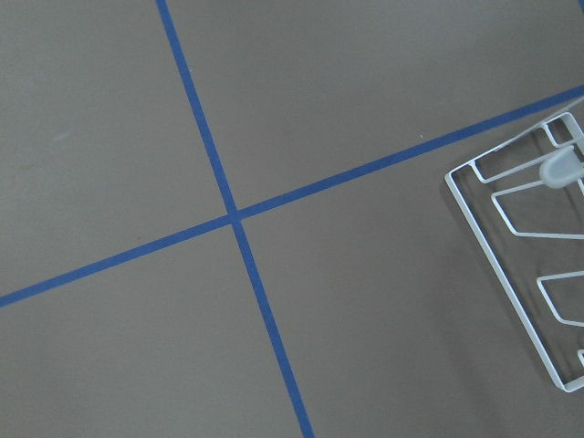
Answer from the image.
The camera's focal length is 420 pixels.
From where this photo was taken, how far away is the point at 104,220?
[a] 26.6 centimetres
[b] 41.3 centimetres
b
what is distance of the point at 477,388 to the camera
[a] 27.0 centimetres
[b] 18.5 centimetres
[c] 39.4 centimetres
c
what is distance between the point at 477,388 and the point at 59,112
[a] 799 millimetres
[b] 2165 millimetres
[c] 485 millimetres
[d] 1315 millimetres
c
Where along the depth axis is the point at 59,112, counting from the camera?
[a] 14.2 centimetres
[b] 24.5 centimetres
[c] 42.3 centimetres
c
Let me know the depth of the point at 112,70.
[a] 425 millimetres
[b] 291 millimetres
a
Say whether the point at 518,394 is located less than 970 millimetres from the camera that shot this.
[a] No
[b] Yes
b
